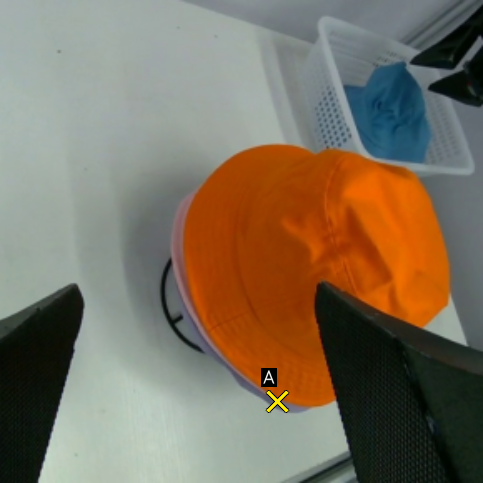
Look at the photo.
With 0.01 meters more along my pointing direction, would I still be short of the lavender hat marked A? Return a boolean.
true
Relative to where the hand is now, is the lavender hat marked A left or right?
right
